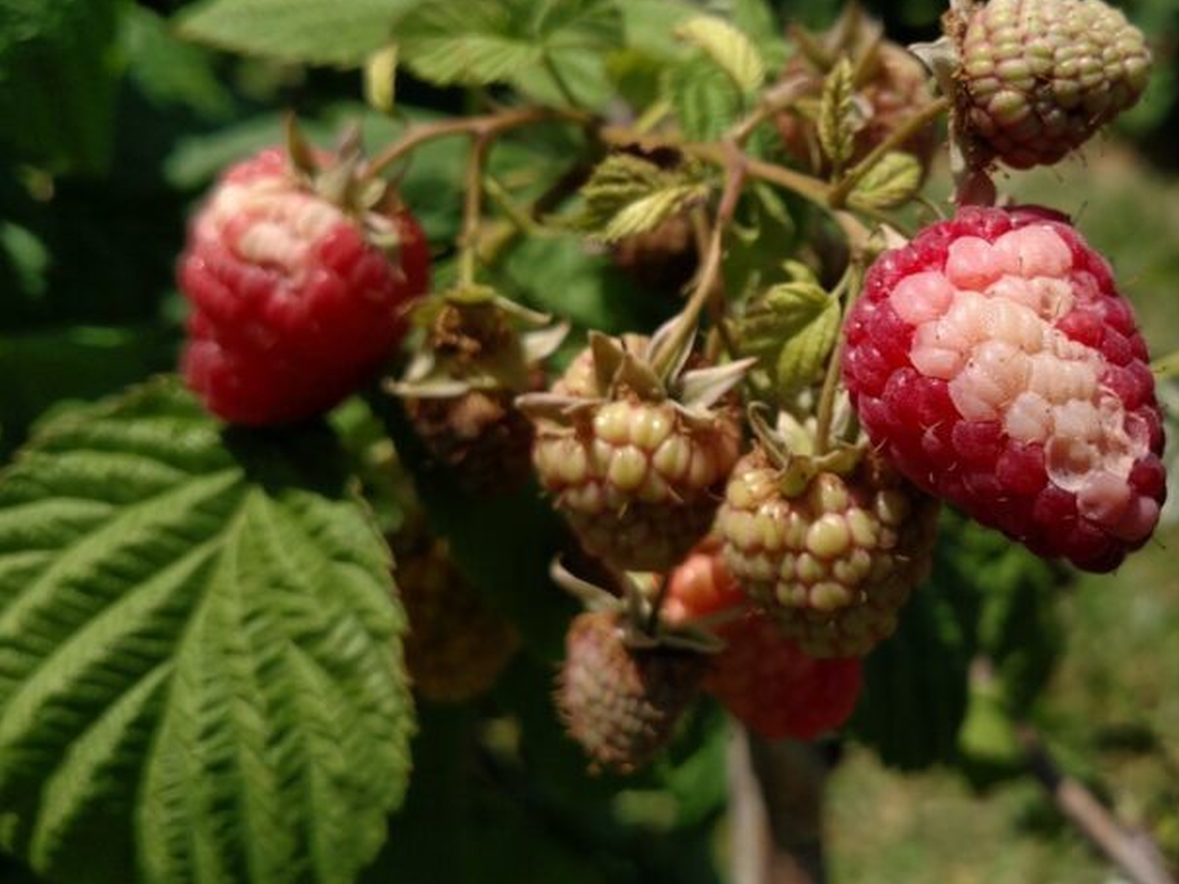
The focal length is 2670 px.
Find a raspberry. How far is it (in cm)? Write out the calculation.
Position in the image: (1014, 383)
Edge pixels: (909, 243), (1133, 550)
Size in pixels = √((1133 - 909)² + (550 - 243)²) = 380 px
Real size ≈ 2.4 cm
Distance from the camera = focal length × real size / size in pixels = 2670 × 2.4 / 380 = 16.9 cm
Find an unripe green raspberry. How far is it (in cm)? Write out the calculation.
Position in the image: (634, 469)
Edge pixels: (554, 412), (709, 525)
Size in pixels = √((709 - 554)² + (525 - 412)²) = 192 px
Real size ≈ 1.3 cm
Distance from the camera = focal length × real size / size in pixels = 2670 × 1.3 / 192 = 18.1 cm
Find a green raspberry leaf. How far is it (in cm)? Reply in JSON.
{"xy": [179, 669], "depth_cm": 20.6}
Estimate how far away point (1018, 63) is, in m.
0.170
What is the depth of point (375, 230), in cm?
20.2
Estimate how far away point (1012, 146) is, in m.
0.174
